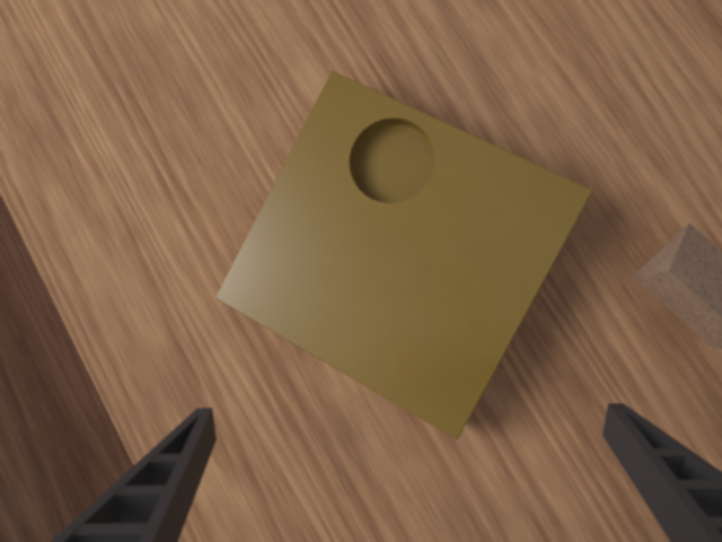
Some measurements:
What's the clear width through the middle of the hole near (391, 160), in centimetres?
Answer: 4.1
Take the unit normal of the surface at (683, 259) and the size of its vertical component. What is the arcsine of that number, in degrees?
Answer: 37
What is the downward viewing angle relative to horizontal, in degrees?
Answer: 78
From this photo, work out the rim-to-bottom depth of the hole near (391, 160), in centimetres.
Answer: 1.0
